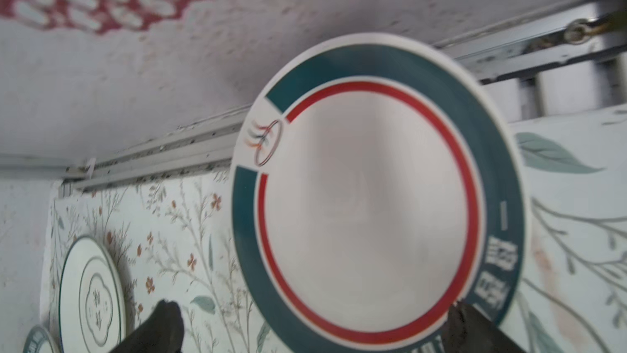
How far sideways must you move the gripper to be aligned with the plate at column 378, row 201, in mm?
Right: 37 mm
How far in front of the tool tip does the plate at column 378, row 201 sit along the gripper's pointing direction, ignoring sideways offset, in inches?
3.0 in
